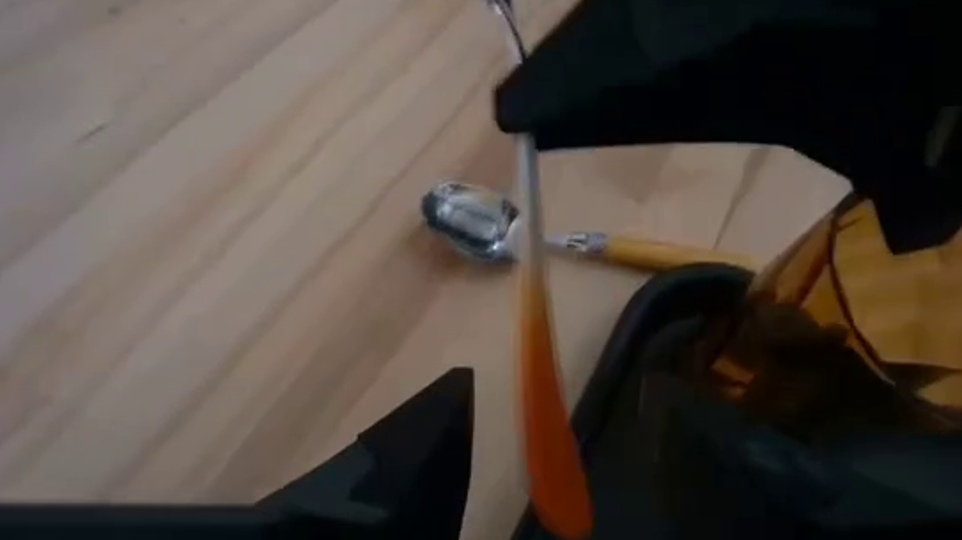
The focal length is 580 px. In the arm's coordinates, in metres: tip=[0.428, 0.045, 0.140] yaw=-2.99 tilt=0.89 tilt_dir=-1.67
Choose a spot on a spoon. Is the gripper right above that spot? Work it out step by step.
Spoon: pixel (473, 218)
Going straight down, the gripper lands at: (437, 514)
Gap right in the image: about 0.003 m
Gap up in the image: about 0.125 m
Image right, in the arm's axes = (cos(yaw), sin(yaw)) = (cos(-2.99), sin(-2.99)) = (-0.989, -0.151)
Image up, in the arm's axes = (-sin(yaw), cos(yaw)) = (0.151, -0.989)
Move = gap right * image right + gap up * image up = 0.003 * (-0.989, -0.151) + 0.125 * (0.151, -0.989) = (0.016, -0.124) m
Goal = tip + move = (0.428, 0.045) + (0.016, -0.124) = (0.444, -0.079) m
Length of the move = sqrt(0.016^2 + (-0.124)^2) = 0.125 m
Lined up (within 0.02 m)? 0.125 >= 0.02, so no
